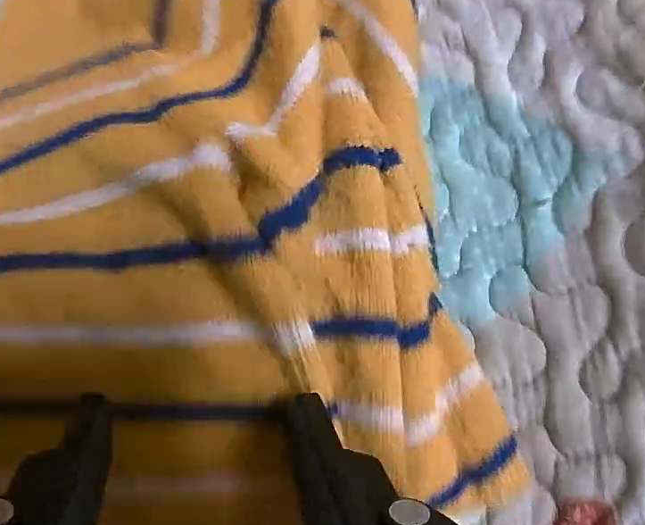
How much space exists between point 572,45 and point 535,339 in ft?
0.277

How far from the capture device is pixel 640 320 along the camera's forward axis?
4.95 inches

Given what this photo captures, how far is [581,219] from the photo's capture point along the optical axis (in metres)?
0.140

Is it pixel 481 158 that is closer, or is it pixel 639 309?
pixel 639 309

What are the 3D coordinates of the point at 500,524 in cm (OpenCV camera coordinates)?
(5.3, 7.1, 13.4)

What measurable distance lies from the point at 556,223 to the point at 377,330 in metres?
0.059

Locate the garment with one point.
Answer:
(172, 204)

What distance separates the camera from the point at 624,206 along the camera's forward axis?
0.133 m

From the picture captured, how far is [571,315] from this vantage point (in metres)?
0.137

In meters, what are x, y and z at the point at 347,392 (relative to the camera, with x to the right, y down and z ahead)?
(0.007, 0.032, 0.135)

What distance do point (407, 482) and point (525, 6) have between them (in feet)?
0.460

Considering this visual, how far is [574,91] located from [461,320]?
74 mm

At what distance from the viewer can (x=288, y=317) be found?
143mm

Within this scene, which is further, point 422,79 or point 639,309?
point 422,79

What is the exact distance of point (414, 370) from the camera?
13.5cm

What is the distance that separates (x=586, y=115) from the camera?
140mm

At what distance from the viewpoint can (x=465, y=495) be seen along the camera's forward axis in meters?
0.126
